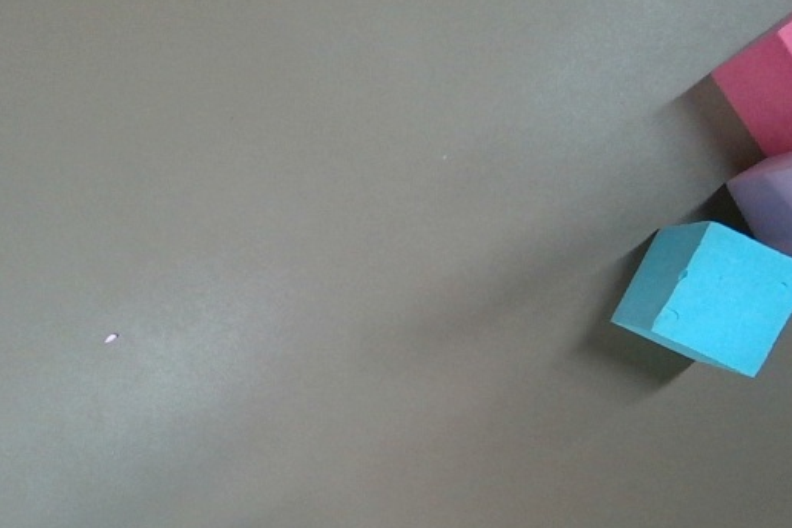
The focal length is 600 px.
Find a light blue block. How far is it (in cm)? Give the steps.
Position in the image: (712, 295)
Opposite edges: (686, 355), (742, 235)
Span in the image = √((742 - 686)² + (355 - 235)²) = 132 px
Real span ≈ 6.5 cm
Depth = focal length × real span / span in the image = 600 × 6.5 / 132 = 29.5 cm
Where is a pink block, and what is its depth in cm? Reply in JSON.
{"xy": [783, 83], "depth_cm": 29.4}
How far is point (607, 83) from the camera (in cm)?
34.1
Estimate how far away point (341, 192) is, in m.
0.358
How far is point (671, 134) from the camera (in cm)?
34.3
